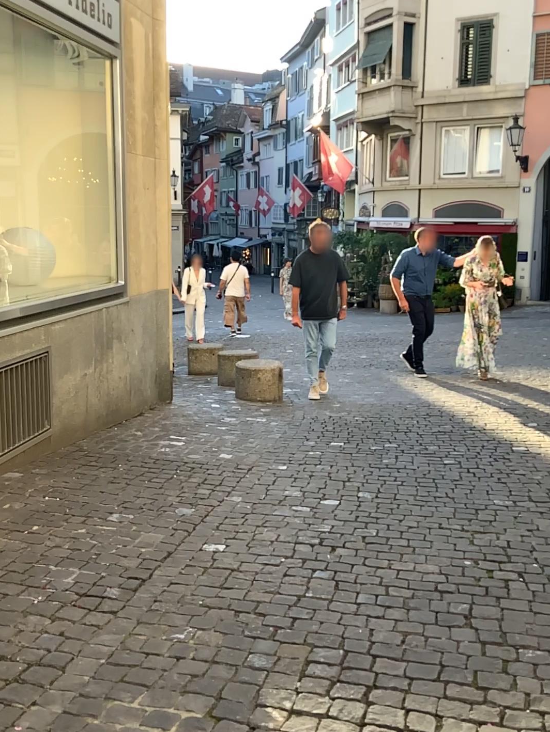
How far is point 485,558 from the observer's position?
12.3 ft

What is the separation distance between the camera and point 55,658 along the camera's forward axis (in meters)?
2.71

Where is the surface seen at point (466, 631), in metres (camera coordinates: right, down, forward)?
(0.69, 0.96, 3.00)

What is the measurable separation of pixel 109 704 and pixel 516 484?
319 centimetres

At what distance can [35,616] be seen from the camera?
9.86ft

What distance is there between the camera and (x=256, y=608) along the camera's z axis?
10.3ft

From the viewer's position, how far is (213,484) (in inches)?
190

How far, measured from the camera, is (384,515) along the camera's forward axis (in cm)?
435

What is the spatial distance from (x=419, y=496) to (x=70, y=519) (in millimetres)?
1933

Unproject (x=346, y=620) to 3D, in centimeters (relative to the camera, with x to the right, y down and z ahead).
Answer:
(26, 94, 308)

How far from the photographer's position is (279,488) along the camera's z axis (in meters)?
4.80

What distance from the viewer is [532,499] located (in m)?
4.67

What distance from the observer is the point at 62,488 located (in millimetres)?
4569

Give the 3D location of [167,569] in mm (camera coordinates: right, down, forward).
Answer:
(-453, 861, 3507)
